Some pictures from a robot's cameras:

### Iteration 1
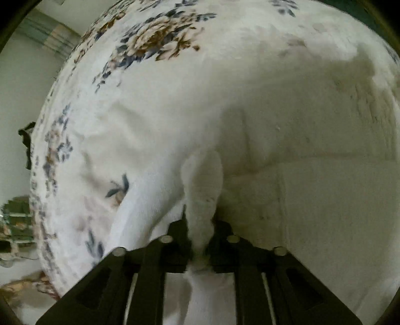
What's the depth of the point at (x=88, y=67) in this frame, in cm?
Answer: 27.5

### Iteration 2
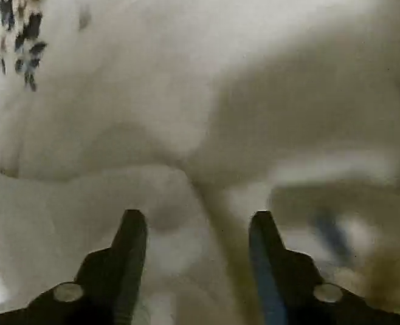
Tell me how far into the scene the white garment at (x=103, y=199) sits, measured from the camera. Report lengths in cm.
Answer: 19.3
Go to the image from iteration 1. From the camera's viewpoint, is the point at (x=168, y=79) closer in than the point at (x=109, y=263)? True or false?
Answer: False
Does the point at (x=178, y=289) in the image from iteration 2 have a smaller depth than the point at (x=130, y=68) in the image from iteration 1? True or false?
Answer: True
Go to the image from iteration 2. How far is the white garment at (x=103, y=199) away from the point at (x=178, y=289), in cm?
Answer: 6.1
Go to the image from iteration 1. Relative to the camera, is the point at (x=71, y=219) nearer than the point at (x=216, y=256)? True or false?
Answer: False
